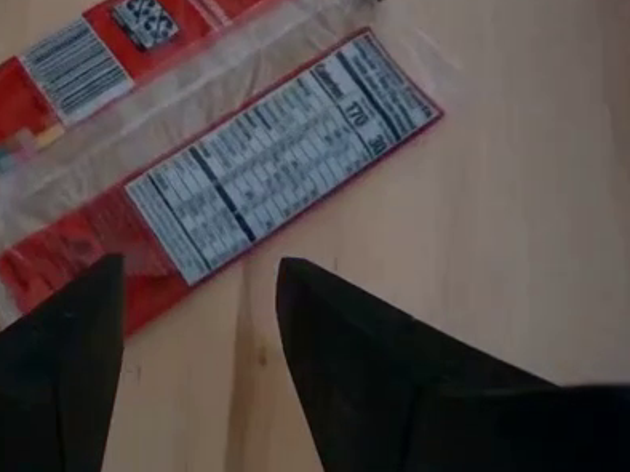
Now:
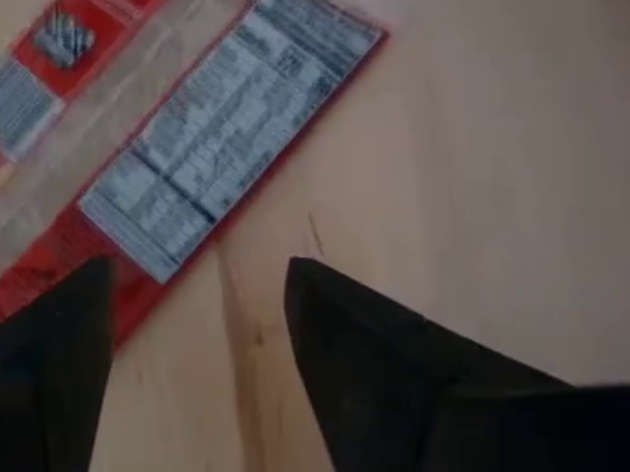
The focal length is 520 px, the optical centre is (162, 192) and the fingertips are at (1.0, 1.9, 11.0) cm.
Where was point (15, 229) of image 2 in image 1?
[53, 193]
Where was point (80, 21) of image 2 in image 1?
[167, 9]
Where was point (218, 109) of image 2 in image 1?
[282, 136]
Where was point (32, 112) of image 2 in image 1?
[96, 81]
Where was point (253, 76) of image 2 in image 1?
[322, 114]
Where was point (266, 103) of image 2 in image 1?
[327, 143]
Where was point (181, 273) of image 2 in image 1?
[208, 279]
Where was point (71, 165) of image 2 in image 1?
[127, 146]
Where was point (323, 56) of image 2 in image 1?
[387, 117]
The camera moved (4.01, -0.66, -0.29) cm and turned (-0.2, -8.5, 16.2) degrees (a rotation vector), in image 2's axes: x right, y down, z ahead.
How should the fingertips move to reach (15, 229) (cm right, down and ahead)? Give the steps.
Match in image 1: (53, 193)
Lens distortion: small
Without the rotation = (53, 193) rotated by (0.2, 8.5, -16.2) degrees = (135, 210)
Parallax in x = 135 − 15 = 120 px
Pixels from centre = 135 − 162 = -27 px
Depth = (focal length × move right − pixels from centre × move ahead) / parallax = (520 × 4.01 − (-27) × (-0.29)) / 120 = (2085.2 − 7.83) / 120 = 2077.37 / 120 = 17.3 cm
Right of the camera = (x − centre x) × depth / focal length = (15 − 162) × 17.3 / 520 = -4.9 cm
Down from the camera = (y − centre y) × depth / focal length = (229 − 192) × 17.3 / 520 = 1.2 cm
Offset = (right, down, depth) − fingertips = (-4.9, 1.2, 17.3) − (1.0, 1.9, 11.0) = (-5.9, -0.7, 6.3) cm
Between the fingers? no
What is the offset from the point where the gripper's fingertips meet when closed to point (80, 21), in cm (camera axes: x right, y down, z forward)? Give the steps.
Match in image 1: (167, 9)
Lens distortion: small
Without the rotation = (167, 9) rotated by (0.2, 8.5, -16.2) degrees = (192, 1)
Parallax in x = 192 − 80 = 112 px
Pixels from centre = 192 − 162 = 30 px
Depth = (focal length × move right − pixels from centre × move ahead) / parallax = (520 × 4.01 − 30 × (-0.29)) / 112 = (2085.2 − (-8.7)) / 112 = 2093.9 / 112 = 18.7 cm
Right of the camera = (x − centre x) × depth / focal length = (80 − 162) × 18.7 / 520 = -2.9 cm
Down from the camera = (y − centre y) × depth / focal length = (21 − 192) × 18.7 / 520 = -6.1 cm
Offset = (right, down, depth) − fingertips = (-2.9, -6.1, 18.7) − (1.0, 1.9, 11.0) = (-3.9, -8.0, 7.7) cm
Between the fingers? no
